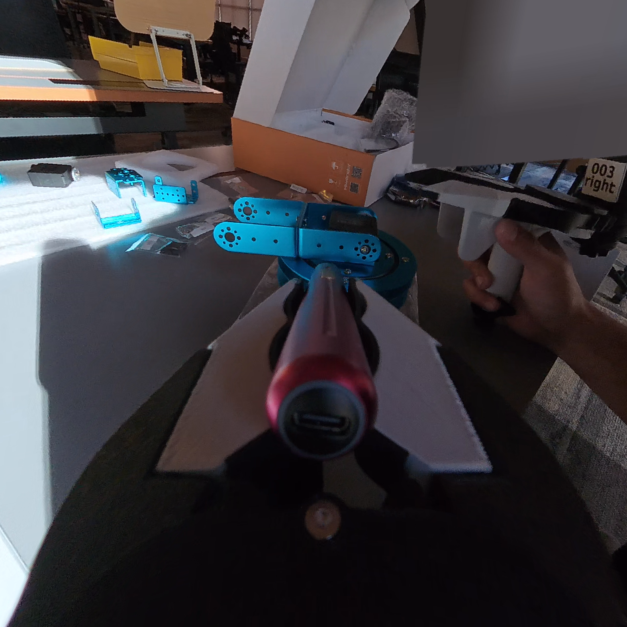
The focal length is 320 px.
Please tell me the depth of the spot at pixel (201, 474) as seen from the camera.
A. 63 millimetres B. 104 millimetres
A. 63 millimetres

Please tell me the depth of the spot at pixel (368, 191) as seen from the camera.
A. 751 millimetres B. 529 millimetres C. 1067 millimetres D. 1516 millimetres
B. 529 millimetres

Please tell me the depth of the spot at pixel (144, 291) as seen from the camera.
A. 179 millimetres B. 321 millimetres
B. 321 millimetres

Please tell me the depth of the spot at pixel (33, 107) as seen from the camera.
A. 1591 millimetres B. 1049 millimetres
B. 1049 millimetres

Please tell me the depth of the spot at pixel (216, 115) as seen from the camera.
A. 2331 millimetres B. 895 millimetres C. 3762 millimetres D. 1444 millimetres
C. 3762 millimetres

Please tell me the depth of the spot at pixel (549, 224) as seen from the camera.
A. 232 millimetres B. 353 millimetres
A. 232 millimetres

